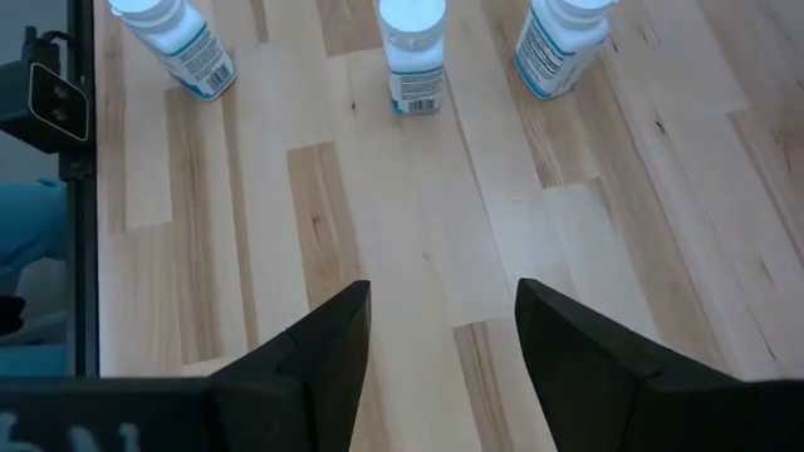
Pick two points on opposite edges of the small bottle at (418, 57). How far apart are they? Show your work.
Real span ≈ 3.5 cm
Endpoints: (387, 57), (444, 57)
Apparent span = 444 - 387 = 57 px
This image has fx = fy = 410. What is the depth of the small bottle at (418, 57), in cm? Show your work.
Depth = focal length × real span / apparent span = 410 × 3.5 / 57 = 25.2 cm
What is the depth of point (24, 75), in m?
0.262
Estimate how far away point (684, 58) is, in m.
0.320
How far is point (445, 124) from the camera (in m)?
0.307
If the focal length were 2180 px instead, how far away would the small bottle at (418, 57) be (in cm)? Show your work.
Depth = focal length × real span / apparent span = 2180 × 3.5 / 57 = 133.9 cm
